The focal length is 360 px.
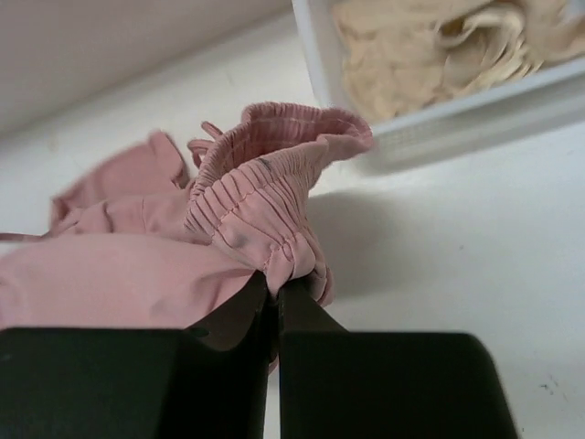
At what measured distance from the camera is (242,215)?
12.9 cm

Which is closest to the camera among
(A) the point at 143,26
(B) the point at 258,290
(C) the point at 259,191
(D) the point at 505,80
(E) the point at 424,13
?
(B) the point at 258,290

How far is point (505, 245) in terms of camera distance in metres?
0.422

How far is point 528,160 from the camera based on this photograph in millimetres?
422

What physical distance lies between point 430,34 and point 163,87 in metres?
0.423

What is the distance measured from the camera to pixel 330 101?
39.9cm

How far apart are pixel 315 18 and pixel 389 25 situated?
9.7cm

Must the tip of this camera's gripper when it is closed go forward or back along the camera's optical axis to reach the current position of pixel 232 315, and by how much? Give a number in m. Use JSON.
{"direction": "back", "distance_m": 0.063}

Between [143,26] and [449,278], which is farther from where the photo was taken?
[143,26]

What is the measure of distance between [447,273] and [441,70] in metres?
0.246

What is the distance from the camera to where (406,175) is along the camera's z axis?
465mm

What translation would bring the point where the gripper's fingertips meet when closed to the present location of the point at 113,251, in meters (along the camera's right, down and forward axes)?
(-0.135, 0.004, 0.132)

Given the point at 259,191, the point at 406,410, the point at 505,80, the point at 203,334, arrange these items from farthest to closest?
the point at 505,80, the point at 259,191, the point at 203,334, the point at 406,410

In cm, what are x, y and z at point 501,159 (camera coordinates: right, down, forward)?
(25.3, -7.9, 43.1)

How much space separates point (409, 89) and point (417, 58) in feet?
0.122

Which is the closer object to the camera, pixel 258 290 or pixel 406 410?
pixel 406 410

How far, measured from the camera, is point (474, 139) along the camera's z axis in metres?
0.442

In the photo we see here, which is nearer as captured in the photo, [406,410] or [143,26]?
[406,410]

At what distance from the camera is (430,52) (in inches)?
16.69

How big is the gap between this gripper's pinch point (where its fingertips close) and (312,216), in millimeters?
354

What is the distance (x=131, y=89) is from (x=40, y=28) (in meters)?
0.159

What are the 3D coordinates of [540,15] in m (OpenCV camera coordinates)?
(0.257, -0.218, 0.368)

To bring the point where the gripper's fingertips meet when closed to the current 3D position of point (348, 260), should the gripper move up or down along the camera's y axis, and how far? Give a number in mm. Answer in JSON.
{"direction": "down", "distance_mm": 30}

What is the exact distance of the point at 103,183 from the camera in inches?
23.41

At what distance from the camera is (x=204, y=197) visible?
13.4 cm

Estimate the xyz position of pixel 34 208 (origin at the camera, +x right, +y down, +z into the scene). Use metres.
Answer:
(-0.494, -0.031, 0.676)

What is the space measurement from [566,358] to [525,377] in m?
0.048
